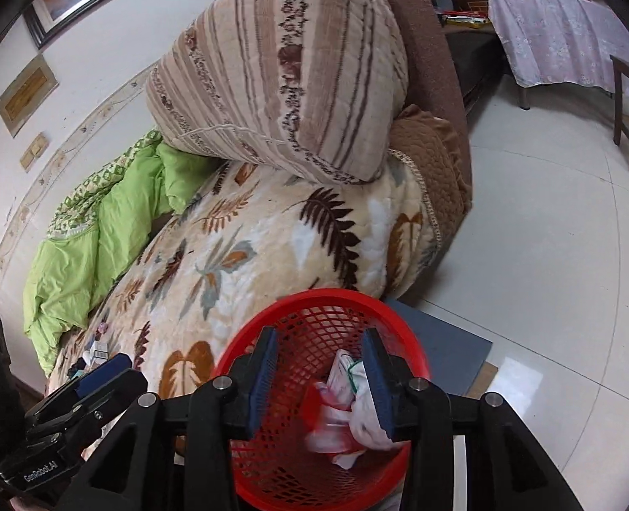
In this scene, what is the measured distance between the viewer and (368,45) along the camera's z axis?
203mm

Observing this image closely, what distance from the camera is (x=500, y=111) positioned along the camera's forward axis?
39.75 inches

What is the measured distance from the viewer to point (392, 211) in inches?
13.42

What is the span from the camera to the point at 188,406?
6.6cm

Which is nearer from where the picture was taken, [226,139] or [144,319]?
[144,319]

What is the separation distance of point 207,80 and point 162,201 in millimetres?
534

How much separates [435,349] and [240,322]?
0.259 meters

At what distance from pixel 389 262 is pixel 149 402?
34.6cm

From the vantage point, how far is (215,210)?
557 mm

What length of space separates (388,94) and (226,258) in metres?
0.320

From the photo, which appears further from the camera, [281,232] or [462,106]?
[462,106]

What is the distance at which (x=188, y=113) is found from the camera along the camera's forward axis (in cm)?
49.9

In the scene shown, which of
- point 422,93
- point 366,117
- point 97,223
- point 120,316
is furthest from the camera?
point 97,223

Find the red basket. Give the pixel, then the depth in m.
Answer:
(323, 400), 0.258 m

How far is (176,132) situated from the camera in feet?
2.005

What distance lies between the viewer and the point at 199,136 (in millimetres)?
576

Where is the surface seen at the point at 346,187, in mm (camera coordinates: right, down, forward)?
(45, -96, 355)

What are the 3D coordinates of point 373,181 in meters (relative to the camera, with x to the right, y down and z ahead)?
(0.081, -0.101, 0.338)

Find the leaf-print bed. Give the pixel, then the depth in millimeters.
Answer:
(247, 269), 338 millimeters
